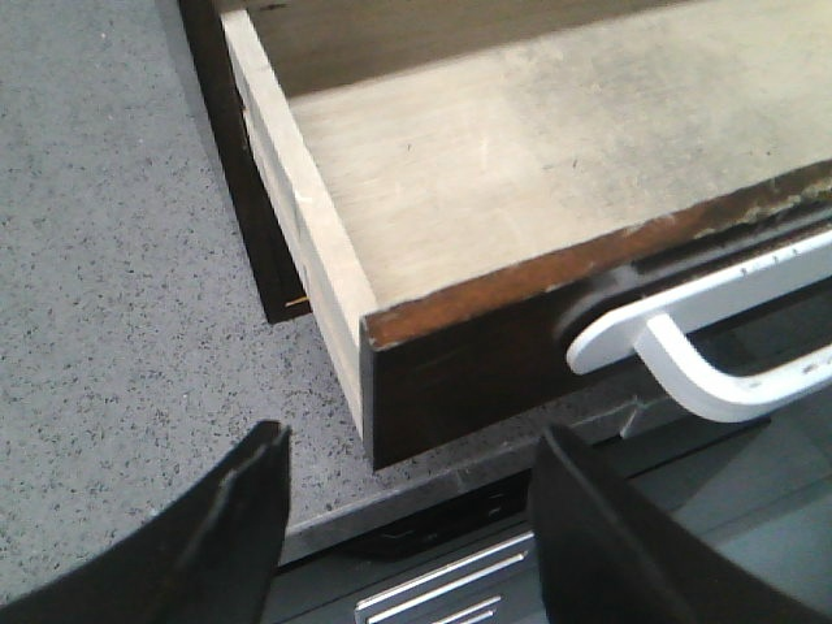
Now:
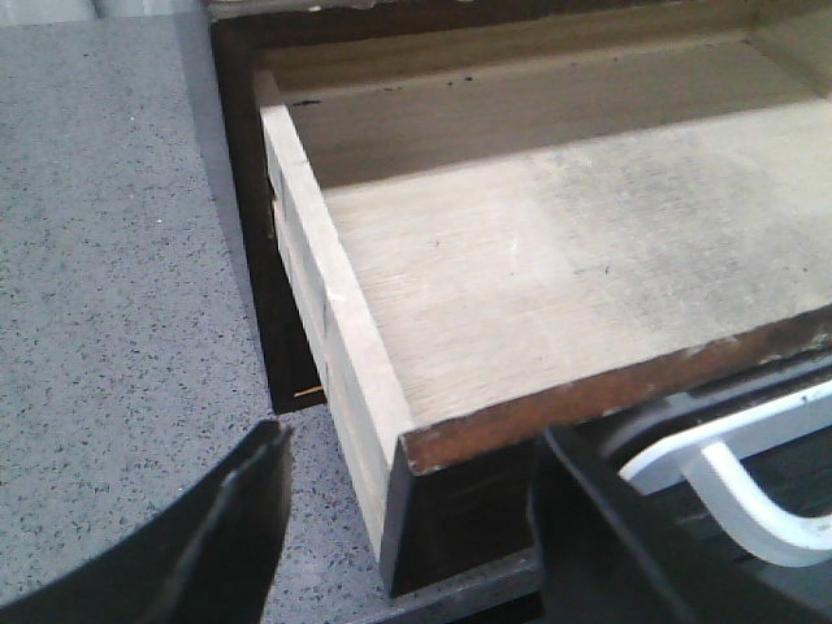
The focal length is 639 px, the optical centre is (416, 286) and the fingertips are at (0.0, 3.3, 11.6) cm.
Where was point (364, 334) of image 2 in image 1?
[332, 233]
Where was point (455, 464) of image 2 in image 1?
[412, 340]
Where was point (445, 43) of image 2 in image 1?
out of view
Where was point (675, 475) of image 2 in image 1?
[625, 348]
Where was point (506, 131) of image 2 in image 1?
[477, 27]
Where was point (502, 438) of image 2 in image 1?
[454, 316]
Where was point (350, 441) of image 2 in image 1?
[330, 335]
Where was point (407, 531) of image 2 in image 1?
[377, 402]
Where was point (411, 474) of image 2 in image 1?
[372, 350]
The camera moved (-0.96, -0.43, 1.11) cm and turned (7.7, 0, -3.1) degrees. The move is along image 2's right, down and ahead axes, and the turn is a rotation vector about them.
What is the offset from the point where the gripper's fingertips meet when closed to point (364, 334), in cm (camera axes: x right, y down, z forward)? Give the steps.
In image 1: (332, 233)
Lens distortion: small
Corrected for the turn = (332, 233) rotated by (-7.7, 0, 3.1) degrees = (333, 315)
Parallax in x = 333 − 364 = -31 px
Pixels from centre = 333 − 416 = -83 px
Depth = (focal length × move right − pixels from centre × move ahead) ÷ parallax = (639 × (-0.96) − (-83) × 1.11) ÷ (-31) = (-613.44 − (-92.13)) ÷ (-31) = -521.31 ÷ (-31) = 16.8 cm
Right of the camera = (x − centre x) × depth ÷ focal length = (364 − 416) × 16.8 ÷ 639 = -1.4 cm
Down from the camera = (y − centre y) × depth ÷ focal length = (334 − 286) × 16.8 ÷ 639 = 1.3 cm
From the fingertips = (right, down, depth) − fingertips = (-1.4, 1.3, 16.8) − (0.0, 3.3, 11.6) = (-1.4, -2.0, 5.2) cm
Between the fingers? no
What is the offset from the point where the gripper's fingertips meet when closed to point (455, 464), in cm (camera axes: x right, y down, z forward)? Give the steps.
In image 1: (412, 340)
Lens distortion: small
Corrected for the turn = (412, 340) rotated by (-7.7, 0, 3.1) degrees = (407, 428)
Parallax in x = 407 − 455 = -48 px
Pixels from centre = 407 − 416 = -9 px
Depth = (focal length × move right − pixels from centre × move ahead) ÷ parallax = (639 × (-0.96) − (-9) × 1.11) ÷ (-48) = (-613.44 − (-9.99)) ÷ (-48) = -603.45 ÷ (-48) = 12.6 cm
Right of the camera = (x − centre x) × depth ÷ focal length = (455 − 416) × 12.6 ÷ 639 = 0.8 cm
Down from the camera = (y − centre y) × depth ÷ focal length = (464 − 286) × 12.6 ÷ 639 = 3.5 cm
From the fingertips = (right, down, depth) − fingertips = (0.8, 3.5, 12.6) − (0.0, 3.3, 11.6) = (0.8, 0.2, 1.0) cm
Between the fingers? maybe
